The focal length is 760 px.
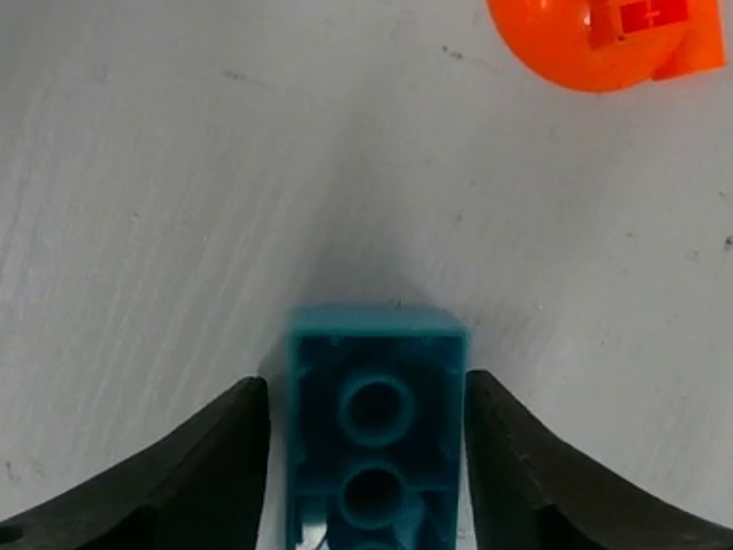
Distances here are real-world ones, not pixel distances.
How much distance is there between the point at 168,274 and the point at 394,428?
0.172 feet

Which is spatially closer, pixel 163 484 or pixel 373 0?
pixel 163 484

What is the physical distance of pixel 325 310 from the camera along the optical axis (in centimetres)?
14.6

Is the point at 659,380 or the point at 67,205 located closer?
the point at 67,205

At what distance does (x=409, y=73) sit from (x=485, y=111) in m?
0.017

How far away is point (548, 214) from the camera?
154 mm

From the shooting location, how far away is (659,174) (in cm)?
15.5

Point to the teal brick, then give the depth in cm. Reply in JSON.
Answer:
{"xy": [373, 508], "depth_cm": 13.7}

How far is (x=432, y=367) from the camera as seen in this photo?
0.446 ft

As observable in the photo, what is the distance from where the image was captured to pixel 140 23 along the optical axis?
0.139 m

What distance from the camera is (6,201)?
141mm

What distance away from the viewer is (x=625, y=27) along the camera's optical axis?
0.133m

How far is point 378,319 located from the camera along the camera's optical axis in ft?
0.457

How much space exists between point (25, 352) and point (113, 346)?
0.053 feet

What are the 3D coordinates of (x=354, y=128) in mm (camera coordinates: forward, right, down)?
(146, -2, -28)

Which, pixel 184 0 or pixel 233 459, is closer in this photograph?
pixel 233 459

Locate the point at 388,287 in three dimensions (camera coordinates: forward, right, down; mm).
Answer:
(152, 4, 3)

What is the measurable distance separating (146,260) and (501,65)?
78 mm
